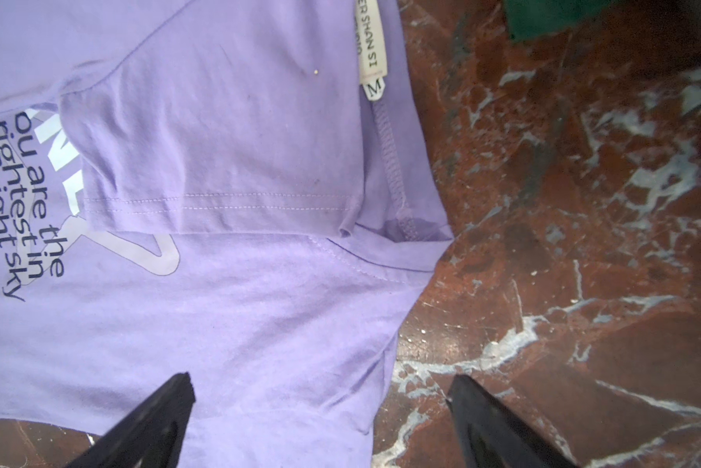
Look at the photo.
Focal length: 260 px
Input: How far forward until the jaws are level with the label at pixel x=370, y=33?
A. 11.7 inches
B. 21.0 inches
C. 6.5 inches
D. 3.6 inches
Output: D.
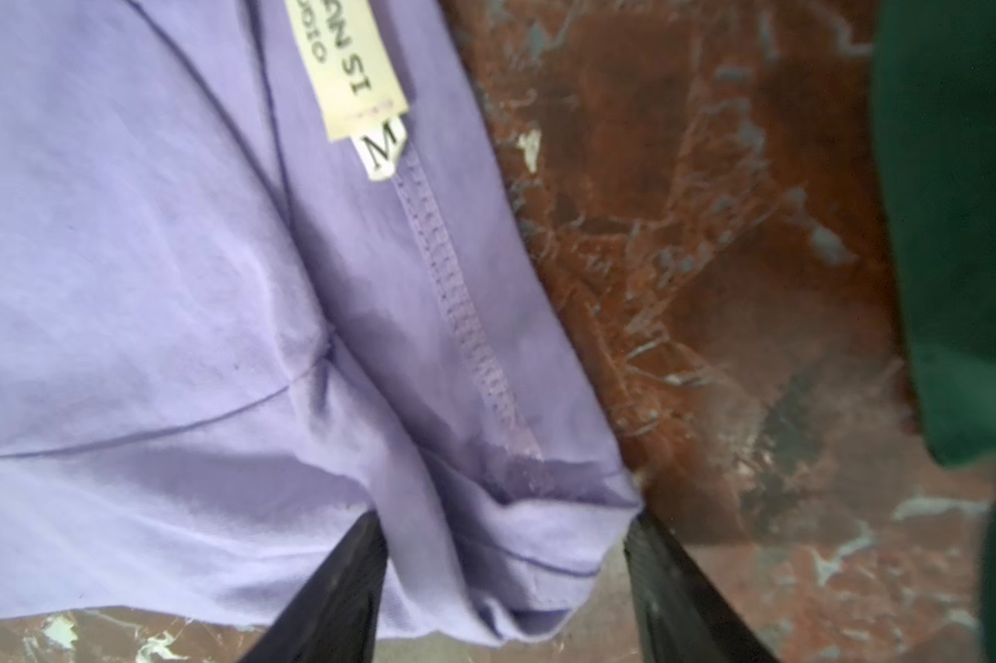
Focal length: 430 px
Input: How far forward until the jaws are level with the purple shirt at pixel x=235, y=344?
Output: 0.6 inches
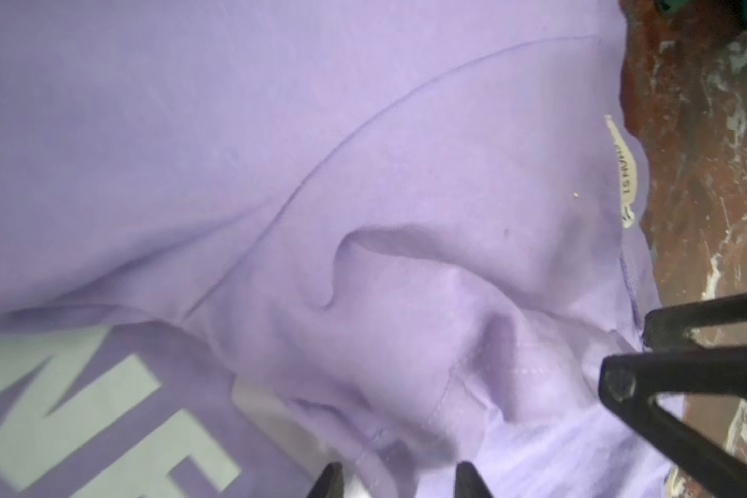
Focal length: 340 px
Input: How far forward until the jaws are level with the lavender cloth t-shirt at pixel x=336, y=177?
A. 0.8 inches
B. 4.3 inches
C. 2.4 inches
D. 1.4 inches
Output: D.
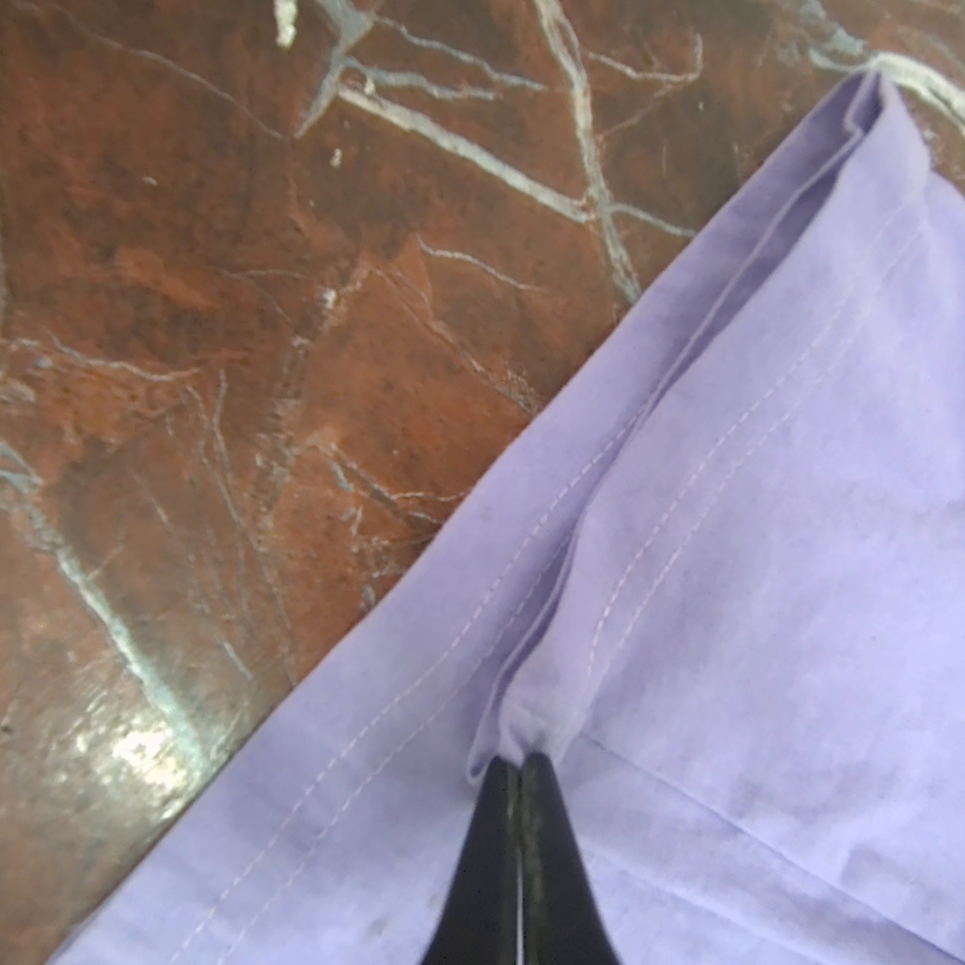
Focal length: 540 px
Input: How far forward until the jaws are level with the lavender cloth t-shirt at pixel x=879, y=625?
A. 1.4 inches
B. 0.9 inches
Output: B.
